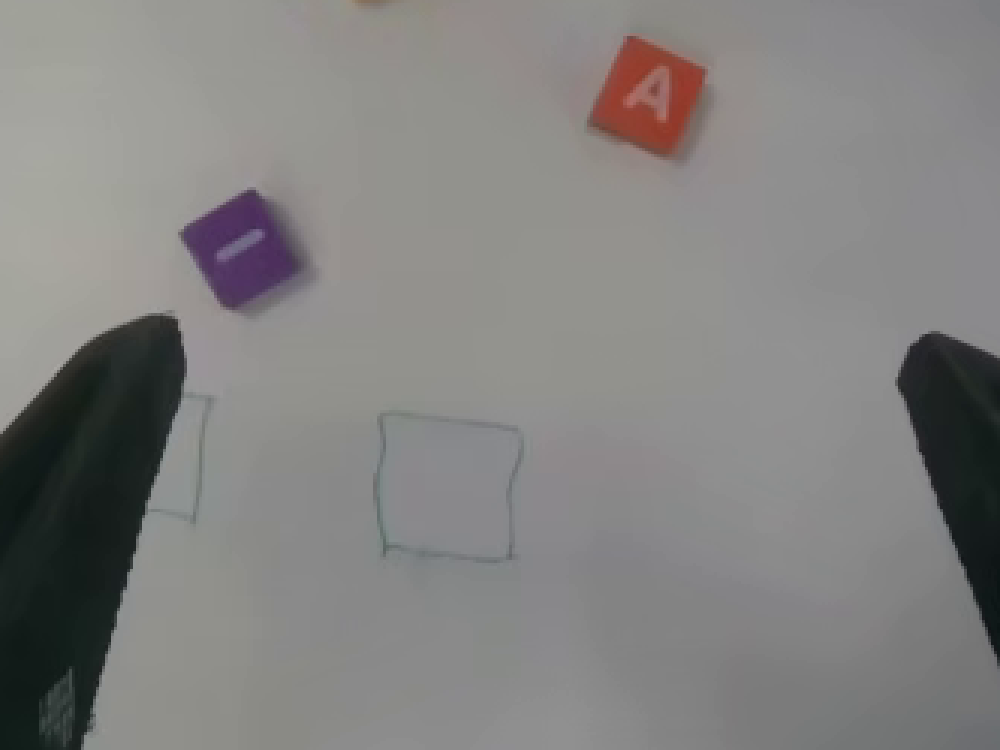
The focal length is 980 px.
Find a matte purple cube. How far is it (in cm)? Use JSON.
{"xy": [242, 251], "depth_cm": 32.5}
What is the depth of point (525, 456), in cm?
34.4
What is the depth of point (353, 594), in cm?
34.2
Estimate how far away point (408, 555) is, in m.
0.343
